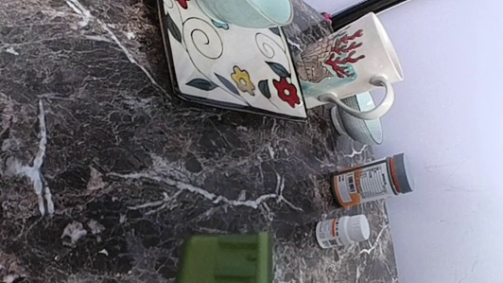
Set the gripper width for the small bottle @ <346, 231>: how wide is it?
In reality, the small bottle @ <346, 231> is 1.2 inches wide.

